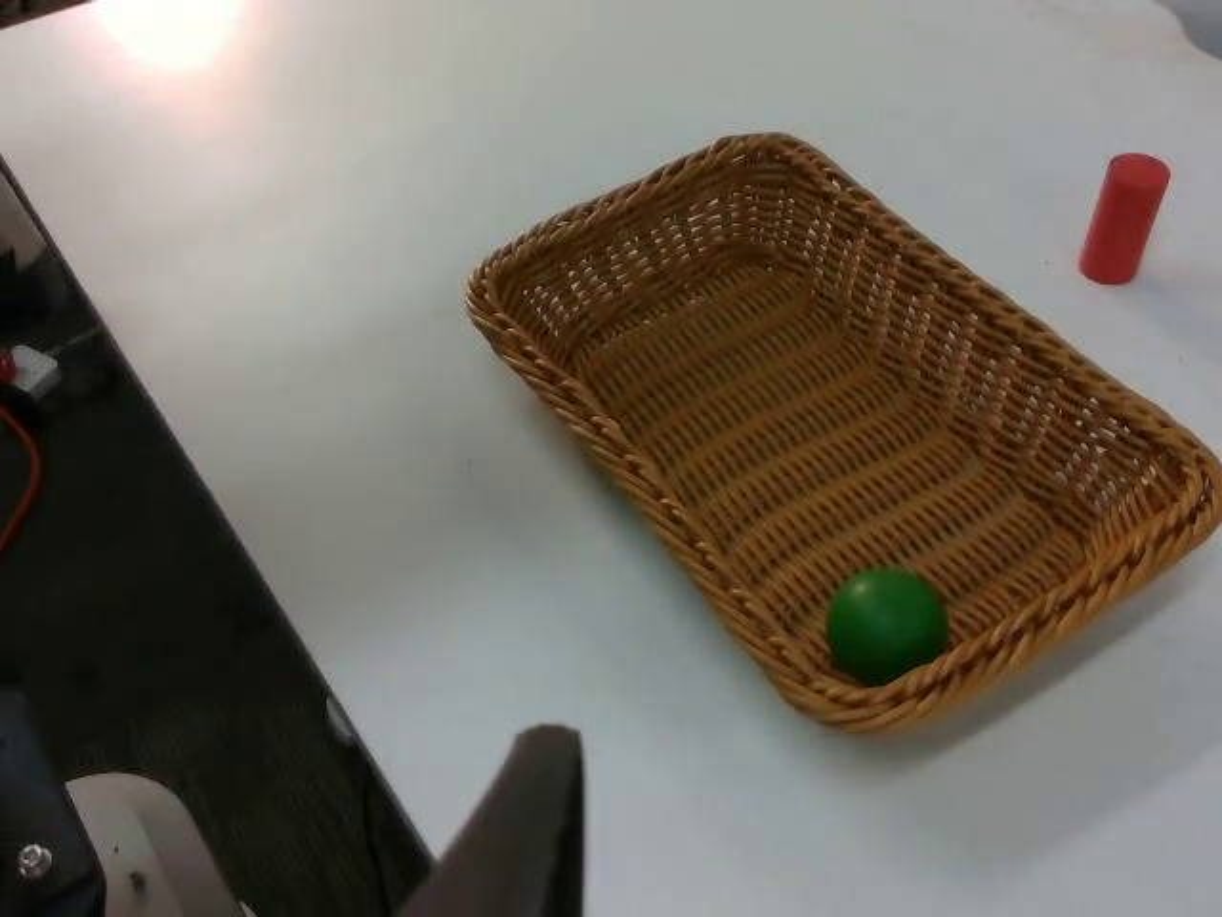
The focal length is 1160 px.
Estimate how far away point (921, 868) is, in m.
0.399
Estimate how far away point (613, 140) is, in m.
0.712
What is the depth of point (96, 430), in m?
1.651
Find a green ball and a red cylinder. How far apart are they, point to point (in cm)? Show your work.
Green ball: pixel (888, 629), depth ~ 41.3 cm
Red cylinder: pixel (1135, 182), depth ~ 56.6 cm
Offset across the image ~ 25.1 cm
Depth offset = 56.6 - 41.3 = 15.3 cm
Straight-line distance = sqrt(offset across the image**2 + depth offset**2) = sqrt(25.1**2 + 15.3**2) = 29.4 cm
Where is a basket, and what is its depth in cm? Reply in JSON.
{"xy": [816, 402], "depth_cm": 54.0}
